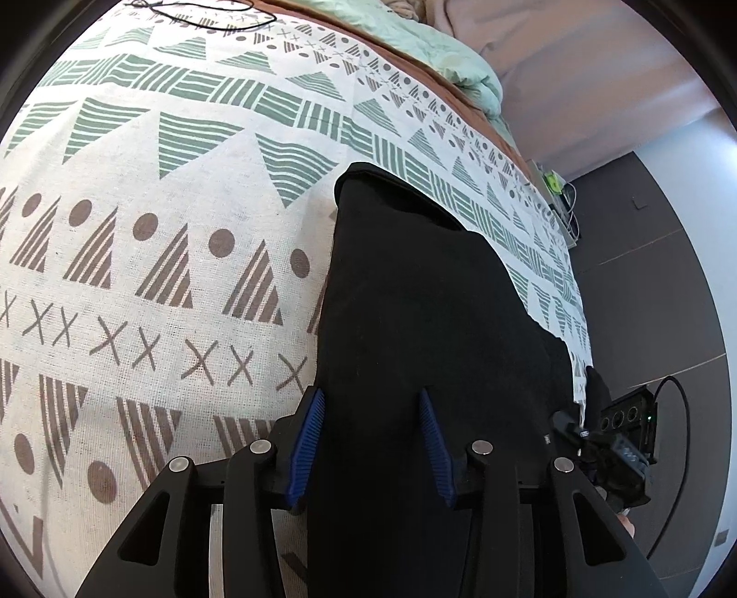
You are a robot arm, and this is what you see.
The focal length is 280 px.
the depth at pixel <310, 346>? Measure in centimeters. 13.9 centimeters
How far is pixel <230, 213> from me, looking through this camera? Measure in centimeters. 13.3 centimeters
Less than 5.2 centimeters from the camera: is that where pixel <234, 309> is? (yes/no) No
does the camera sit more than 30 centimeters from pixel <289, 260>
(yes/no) No
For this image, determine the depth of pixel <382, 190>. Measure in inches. 6.9 inches
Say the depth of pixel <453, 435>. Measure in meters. 0.080 meters
